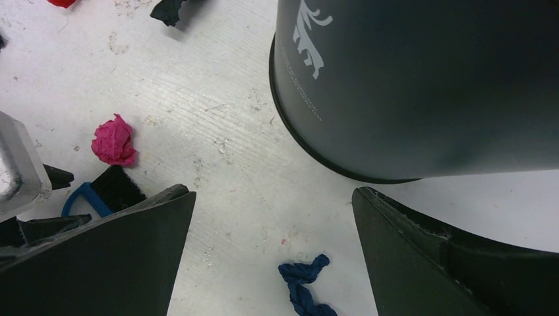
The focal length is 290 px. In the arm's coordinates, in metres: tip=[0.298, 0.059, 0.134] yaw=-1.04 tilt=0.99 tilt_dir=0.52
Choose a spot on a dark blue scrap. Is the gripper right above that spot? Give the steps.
Dark blue scrap: at (299, 273)
Where the gripper would land: (269, 192)
Error right in the image ~ 0.028 m
Error up in the image ~ -0.075 m
Image right, in the arm's axes = (cos(yaw), sin(yaw)) = (cos(-1.04), sin(-1.04)) = (0.506, -0.862)
Image up, in the arm's axes = (-sin(yaw), cos(yaw)) = (0.862, 0.506)
Move = error right * image right + error up * image up = 0.028 * (0.506, -0.862) + (-0.075) * (0.862, 0.506) = (-0.050, -0.062) m
New position = tip + move = (0.298, 0.059) + (-0.050, -0.062) = (0.248, -0.003) m
Distance to move = sqrt((-0.050)**2 + (-0.062)**2) = 0.080 m
Lined up (within 0.02 m)? 0.080 >= 0.02, so no
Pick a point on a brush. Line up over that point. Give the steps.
Brush: at (111, 193)
Where the gripper would land: (269, 192)
Error right in the image ~ -0.150 m
Error up in the image ~ -0.003 m
Image right, in the arm's axes = (cos(yaw), sin(yaw)) = (cos(-1.04), sin(-1.04)) = (0.506, -0.862)
Image up, in the arm's axes = (-sin(yaw), cos(yaw)) = (0.862, 0.506)
Move = error right * image right + error up * image up = -0.150 * (0.506, -0.862) + (-0.003) * (0.862, 0.506) = (-0.078, 0.128) m
New position = tip + move = (0.298, 0.059) + (-0.078, 0.128) = (0.220, 0.187) m
Distance to move = sqrt((-0.078)**2 + 0.128**2) = 0.150 m
Already lined up (within 0.02 m)? 0.150 >= 0.02, so no
